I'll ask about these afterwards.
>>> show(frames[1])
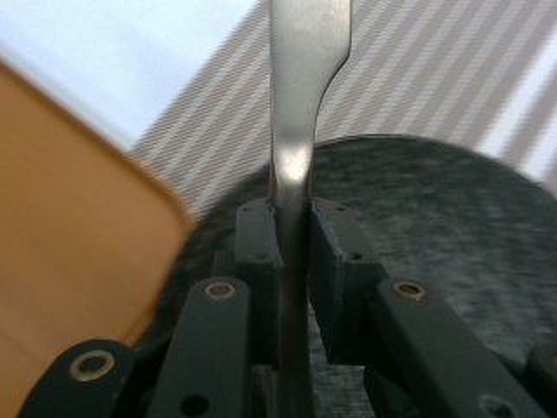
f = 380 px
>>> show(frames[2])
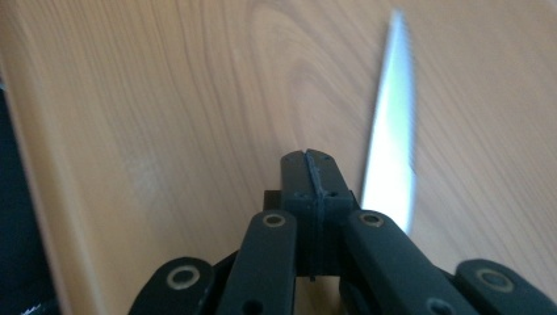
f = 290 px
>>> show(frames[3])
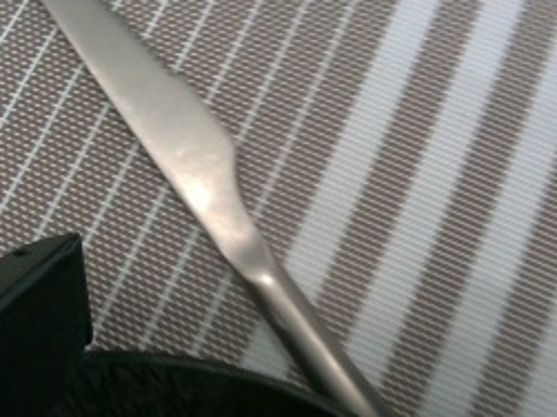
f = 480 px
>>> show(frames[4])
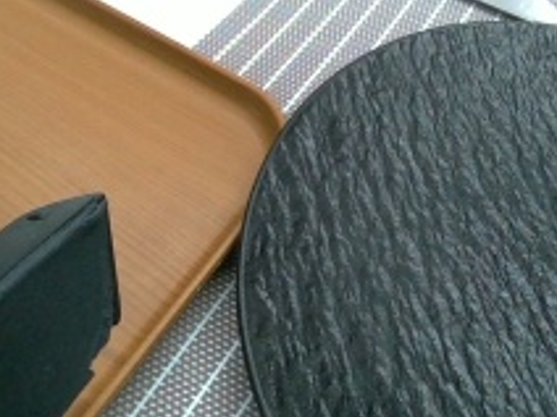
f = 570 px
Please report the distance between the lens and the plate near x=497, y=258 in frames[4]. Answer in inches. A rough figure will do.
I'd estimate 7 inches.
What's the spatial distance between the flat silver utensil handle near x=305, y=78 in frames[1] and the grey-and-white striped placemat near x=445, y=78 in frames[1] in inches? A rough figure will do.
Somewhere around 6 inches.
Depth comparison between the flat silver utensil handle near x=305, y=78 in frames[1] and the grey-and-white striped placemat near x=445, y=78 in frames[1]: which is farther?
The grey-and-white striped placemat is the more distant one.
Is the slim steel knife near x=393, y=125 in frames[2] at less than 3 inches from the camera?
no
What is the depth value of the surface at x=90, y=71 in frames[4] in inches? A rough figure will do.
About 9 inches.
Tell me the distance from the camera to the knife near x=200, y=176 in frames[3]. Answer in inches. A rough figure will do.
It's about 5 inches away.
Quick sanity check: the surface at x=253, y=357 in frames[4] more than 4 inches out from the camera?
yes
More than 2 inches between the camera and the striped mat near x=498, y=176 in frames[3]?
yes
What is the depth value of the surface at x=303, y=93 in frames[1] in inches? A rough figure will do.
It's roughly 4 inches from the lens.
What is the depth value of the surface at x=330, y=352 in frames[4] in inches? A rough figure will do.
Approximately 6 inches.
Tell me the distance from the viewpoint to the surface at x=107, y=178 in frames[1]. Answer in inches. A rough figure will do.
Maybe 8 inches.
